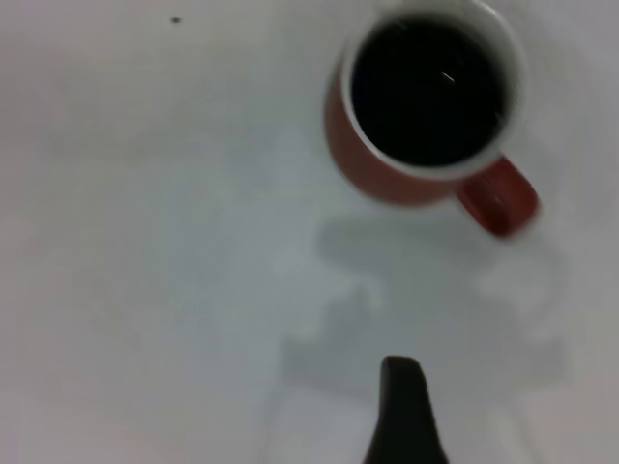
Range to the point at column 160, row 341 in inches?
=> Roughly 13.8 in from the viewpoint.
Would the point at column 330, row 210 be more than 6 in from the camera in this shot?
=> yes
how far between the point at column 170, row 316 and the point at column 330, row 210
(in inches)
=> About 4.5 in, straight-line.
